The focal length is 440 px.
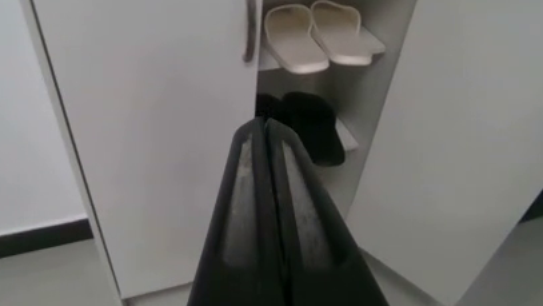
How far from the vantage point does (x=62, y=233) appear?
0.927 m

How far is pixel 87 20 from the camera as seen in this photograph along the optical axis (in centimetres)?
39.9

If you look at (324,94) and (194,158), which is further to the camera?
(324,94)

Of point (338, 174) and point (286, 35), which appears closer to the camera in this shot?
point (286, 35)

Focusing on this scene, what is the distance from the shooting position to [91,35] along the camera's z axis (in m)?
0.411

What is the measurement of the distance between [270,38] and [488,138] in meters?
0.315

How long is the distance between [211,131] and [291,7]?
225 mm

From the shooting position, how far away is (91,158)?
19.95 inches

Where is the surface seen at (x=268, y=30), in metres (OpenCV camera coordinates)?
(-0.005, -0.175, 0.628)

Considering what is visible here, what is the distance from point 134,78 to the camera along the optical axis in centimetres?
46.0

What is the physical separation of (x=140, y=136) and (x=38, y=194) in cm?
46.9

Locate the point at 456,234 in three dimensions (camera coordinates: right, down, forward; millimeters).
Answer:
(277, 122, 689)

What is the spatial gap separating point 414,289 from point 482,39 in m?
0.614

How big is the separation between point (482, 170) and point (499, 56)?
158 mm

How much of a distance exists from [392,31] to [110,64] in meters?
0.396

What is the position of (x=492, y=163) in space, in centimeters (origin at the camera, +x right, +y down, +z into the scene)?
(28.6, 1.4, 59.9)

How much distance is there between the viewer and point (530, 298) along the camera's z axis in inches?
39.35

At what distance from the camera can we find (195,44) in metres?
0.465

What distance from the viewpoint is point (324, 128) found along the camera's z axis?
0.789 meters

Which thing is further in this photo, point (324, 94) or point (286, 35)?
point (324, 94)

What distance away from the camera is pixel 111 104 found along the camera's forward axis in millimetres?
470
